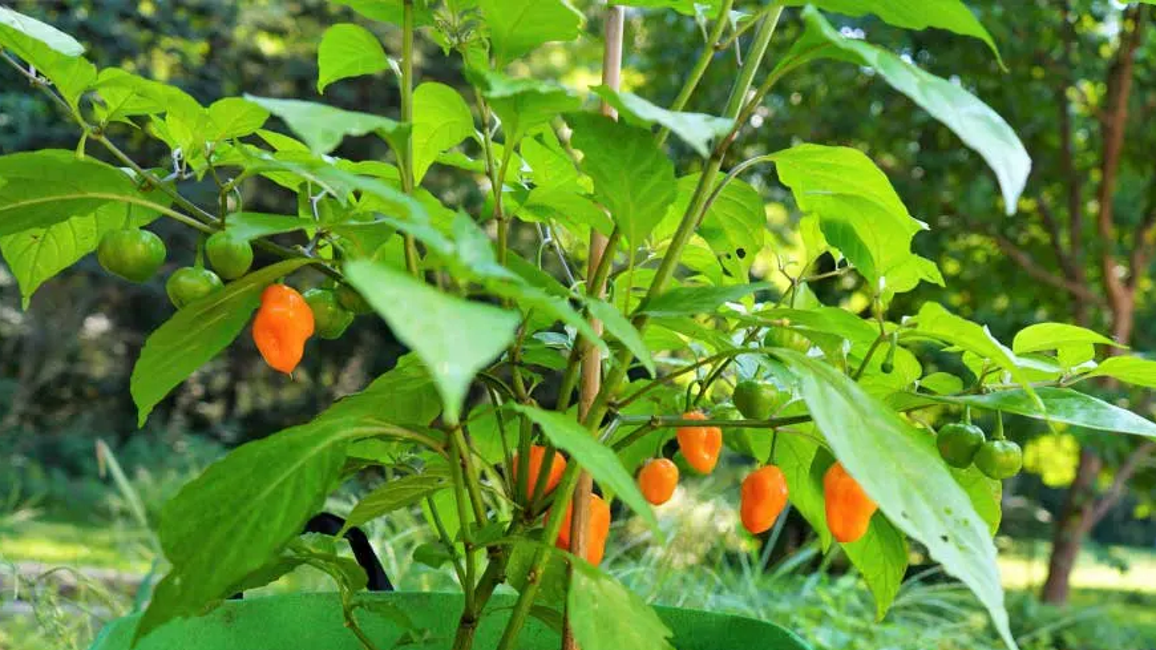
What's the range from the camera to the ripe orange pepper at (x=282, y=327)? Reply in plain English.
Roughly 28.0 inches from the viewpoint.
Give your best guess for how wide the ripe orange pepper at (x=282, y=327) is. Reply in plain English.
Best guess: 1.0 inches.
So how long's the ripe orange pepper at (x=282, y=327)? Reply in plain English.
1.5 inches.
